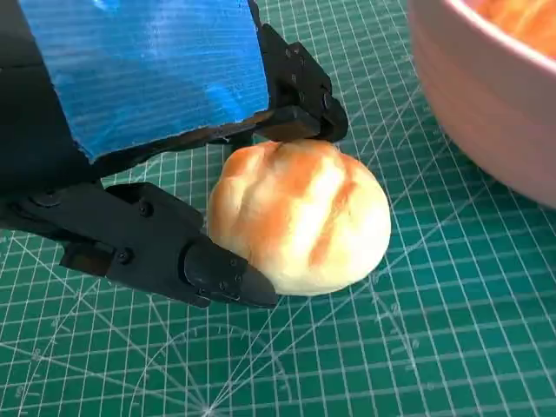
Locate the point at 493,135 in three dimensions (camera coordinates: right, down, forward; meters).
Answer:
(0.073, -0.025, 0.114)

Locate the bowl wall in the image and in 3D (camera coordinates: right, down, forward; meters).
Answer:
[486,114], at (0.067, -0.031, 0.108)

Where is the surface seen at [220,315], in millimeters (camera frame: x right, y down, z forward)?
(-27, 50, 163)

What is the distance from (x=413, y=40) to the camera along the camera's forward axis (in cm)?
13.3

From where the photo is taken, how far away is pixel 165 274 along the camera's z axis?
3.41 inches

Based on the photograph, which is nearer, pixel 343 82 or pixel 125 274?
pixel 125 274

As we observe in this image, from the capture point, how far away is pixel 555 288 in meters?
0.149

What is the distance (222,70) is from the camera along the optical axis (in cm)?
6.8

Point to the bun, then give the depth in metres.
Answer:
[300, 218], 0.133 metres

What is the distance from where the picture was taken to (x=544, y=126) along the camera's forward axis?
9.3cm

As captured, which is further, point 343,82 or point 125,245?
point 343,82

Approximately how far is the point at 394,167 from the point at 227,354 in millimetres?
131

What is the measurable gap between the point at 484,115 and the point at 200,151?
0.509 ft

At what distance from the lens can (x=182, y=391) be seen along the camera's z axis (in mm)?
149

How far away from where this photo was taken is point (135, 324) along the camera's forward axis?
16.6 cm

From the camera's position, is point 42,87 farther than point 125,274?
No

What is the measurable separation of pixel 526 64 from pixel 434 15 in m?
0.034

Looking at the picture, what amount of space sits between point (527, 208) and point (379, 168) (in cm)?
7.5

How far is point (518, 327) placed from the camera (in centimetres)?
14.4
